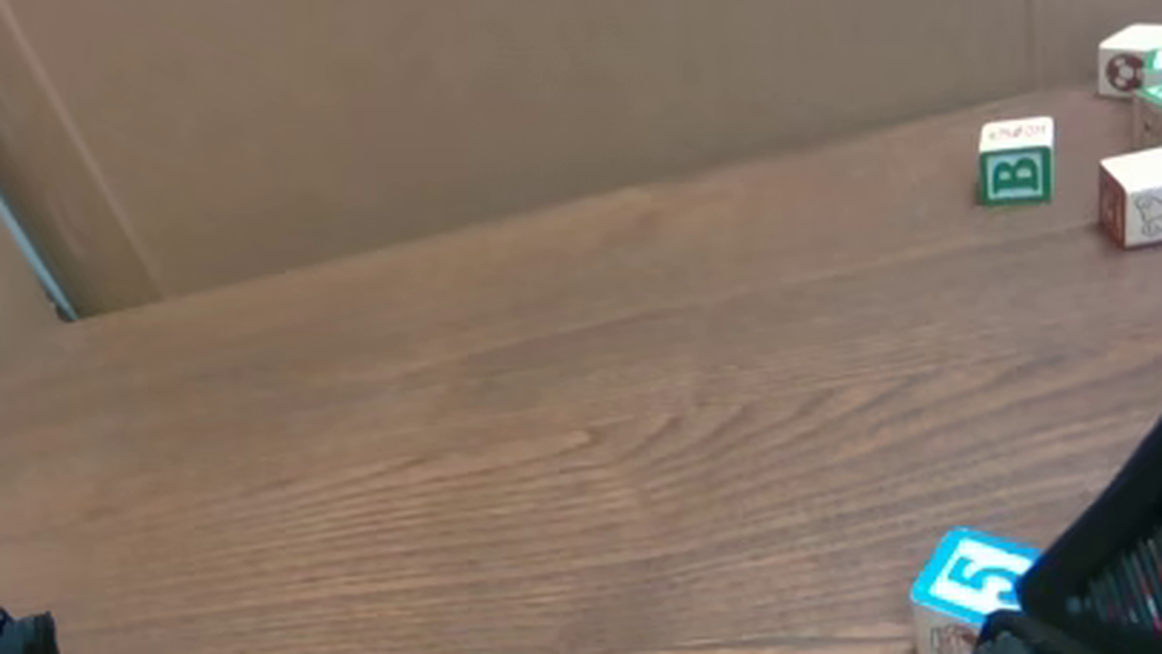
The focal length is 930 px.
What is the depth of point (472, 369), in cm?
48.3
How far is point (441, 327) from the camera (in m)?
0.537
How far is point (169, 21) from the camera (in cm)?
65.6
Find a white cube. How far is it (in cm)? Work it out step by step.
Location: (1157, 184)
Edge pixels: (1156, 149), (1156, 241)
Apparent size = 241 − 149 = 92 px
Actual size ≈ 3.8 cm
Depth = focal length × actual size ÷ apparent size = 930 × 3.8 ÷ 92 = 38.4 cm
